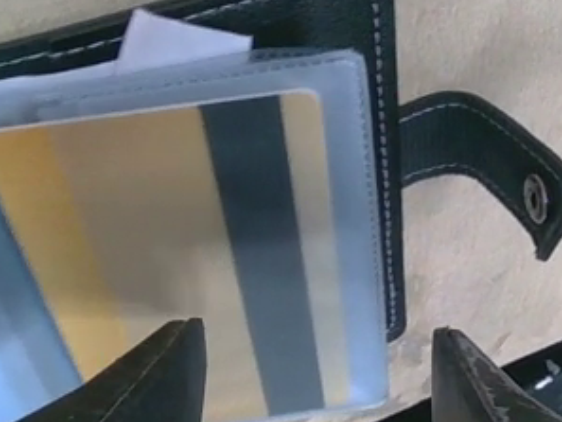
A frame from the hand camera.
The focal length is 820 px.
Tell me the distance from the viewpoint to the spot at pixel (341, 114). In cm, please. 13.3cm.
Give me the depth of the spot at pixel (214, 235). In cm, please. 14.8cm.
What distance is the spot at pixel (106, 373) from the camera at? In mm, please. 116mm.
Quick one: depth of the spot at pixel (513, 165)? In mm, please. 162mm.
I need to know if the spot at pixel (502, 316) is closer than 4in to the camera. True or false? False.
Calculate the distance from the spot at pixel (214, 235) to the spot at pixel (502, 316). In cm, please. 12.0cm.
